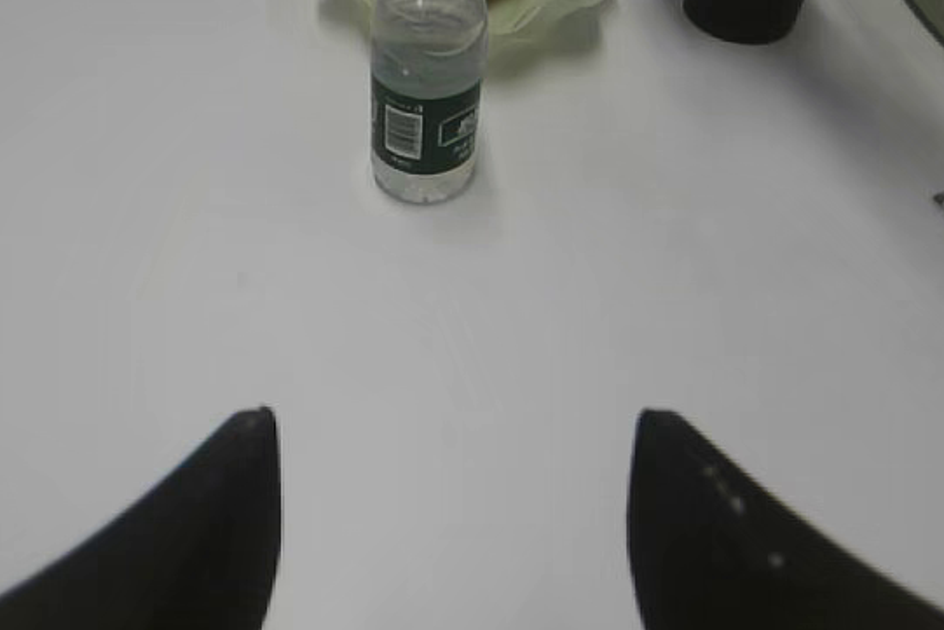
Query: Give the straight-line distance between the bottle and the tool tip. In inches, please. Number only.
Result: 11.9
